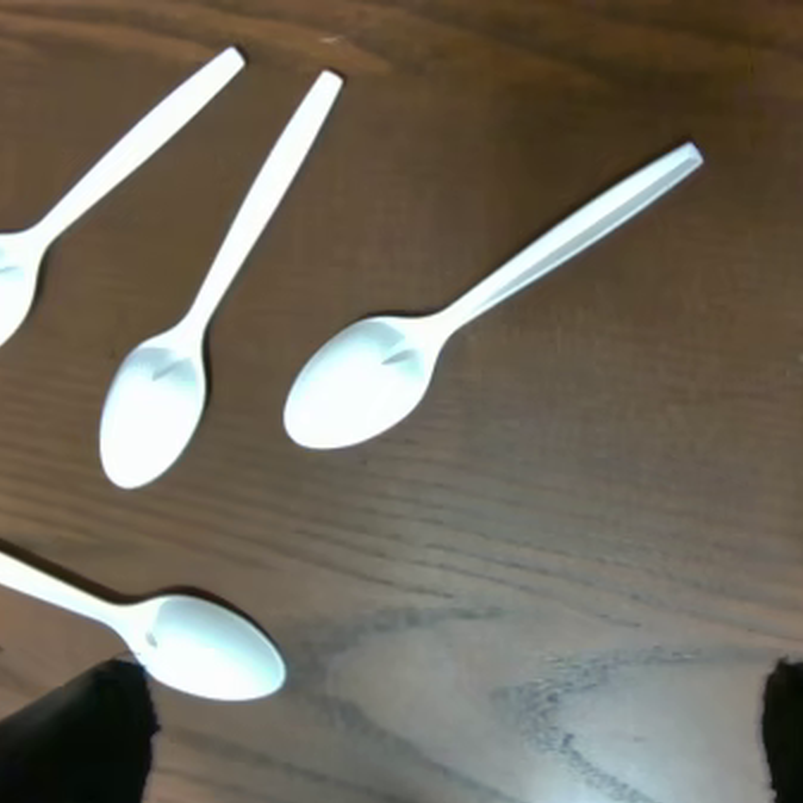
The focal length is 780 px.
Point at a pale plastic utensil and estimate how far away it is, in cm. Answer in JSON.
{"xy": [208, 654], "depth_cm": 29.1}
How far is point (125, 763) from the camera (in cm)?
9.3
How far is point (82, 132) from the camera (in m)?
0.283
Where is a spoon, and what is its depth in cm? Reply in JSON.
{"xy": [360, 382], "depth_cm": 27.4}
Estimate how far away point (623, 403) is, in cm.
26.3
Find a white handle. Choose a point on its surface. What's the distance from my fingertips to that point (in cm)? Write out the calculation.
Where the fingertips would meet: pixel (442, 704), depth ≈ 9.5 cm
White handle: pixel (208, 82), depth ≈ 27.4 cm
Ahead = object depth - fingertip depth = 27.4 - 9.5 = 17.9 cm
Right of the fingertips ≈ -8.5 cm
Down from the fingertips ≈ -15.8 cm
Straight-line distance = sqrt(ahead^2 + right^2 + down^2) = sqrt(17.9^2 + (-8.5)^2 + (-15.8)^2) = 25.3 cm
